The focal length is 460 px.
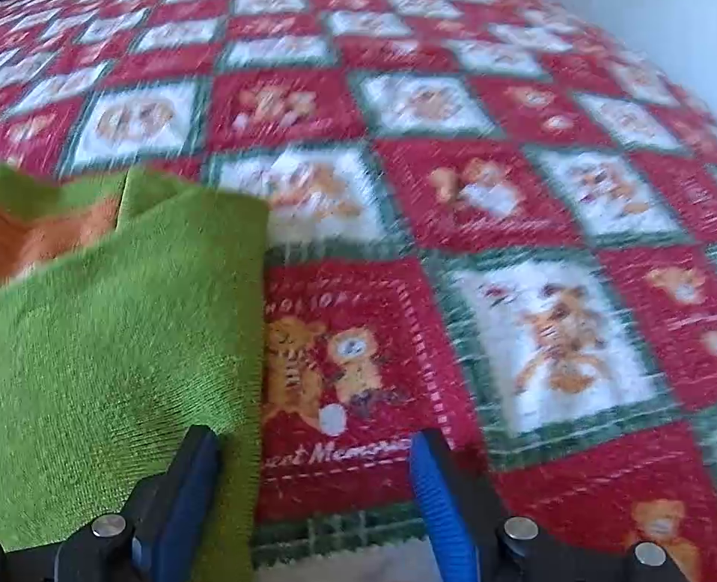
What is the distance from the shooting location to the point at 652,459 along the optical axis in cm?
12.5

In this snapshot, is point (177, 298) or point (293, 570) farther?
point (177, 298)

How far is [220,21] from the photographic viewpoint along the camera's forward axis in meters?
0.39

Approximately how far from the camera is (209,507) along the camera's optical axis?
9.1cm

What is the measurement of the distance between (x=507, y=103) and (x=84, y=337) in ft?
0.98

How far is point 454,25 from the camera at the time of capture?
429 millimetres

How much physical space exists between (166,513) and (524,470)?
0.10m

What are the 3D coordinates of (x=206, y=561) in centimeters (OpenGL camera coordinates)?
(-3.2, -5.8, -8.3)

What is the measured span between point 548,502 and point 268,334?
0.340 feet

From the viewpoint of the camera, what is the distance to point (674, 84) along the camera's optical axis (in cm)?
43.6

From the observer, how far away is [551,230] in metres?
0.21

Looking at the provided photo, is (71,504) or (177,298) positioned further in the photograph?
(177,298)

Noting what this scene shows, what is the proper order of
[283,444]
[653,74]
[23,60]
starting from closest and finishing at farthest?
[283,444]
[23,60]
[653,74]

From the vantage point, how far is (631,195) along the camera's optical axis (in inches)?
9.51

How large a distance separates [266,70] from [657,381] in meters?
0.30

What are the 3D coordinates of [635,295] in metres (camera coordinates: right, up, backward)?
(0.127, 0.000, -0.183)

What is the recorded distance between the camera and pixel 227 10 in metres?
0.42

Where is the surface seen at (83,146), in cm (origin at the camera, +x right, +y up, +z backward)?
(-16.3, 9.0, -23.1)

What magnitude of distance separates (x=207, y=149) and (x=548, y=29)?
481 mm

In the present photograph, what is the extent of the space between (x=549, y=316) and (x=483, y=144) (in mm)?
130

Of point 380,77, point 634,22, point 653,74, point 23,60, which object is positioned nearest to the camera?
point 380,77

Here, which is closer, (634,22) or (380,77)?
(380,77)

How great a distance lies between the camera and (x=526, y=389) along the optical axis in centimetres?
14.2
